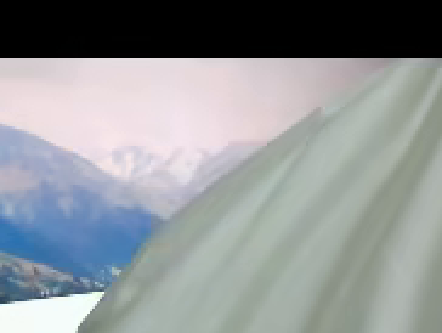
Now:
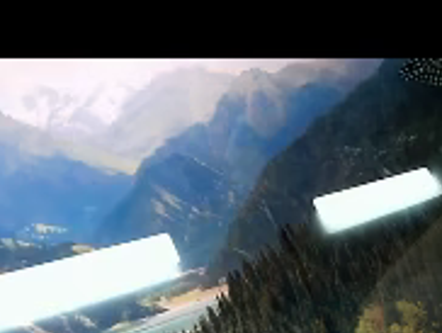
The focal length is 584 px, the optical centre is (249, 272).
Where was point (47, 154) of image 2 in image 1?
[127, 204]
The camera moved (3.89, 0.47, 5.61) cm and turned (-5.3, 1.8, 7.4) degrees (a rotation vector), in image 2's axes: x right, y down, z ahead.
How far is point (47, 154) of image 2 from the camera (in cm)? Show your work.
Same point in image 1: (127, 204)
Lens distortion: small
Without the rotation = (127, 204) rotated by (5.3, -1.8, -7.4) degrees = (94, 166)
Shift in x = 94 - 47 = 47 px
Pixels from centre = 94 - 249 = -155 px
Depth = (focal length · move right - pixels from centre · move ahead) / shift = (584 · 3.89 - (-155) · 5.61) / 47 = (2271.76 - (-869.55)) / 47 = 3141.31 / 47 = 66.8 cm
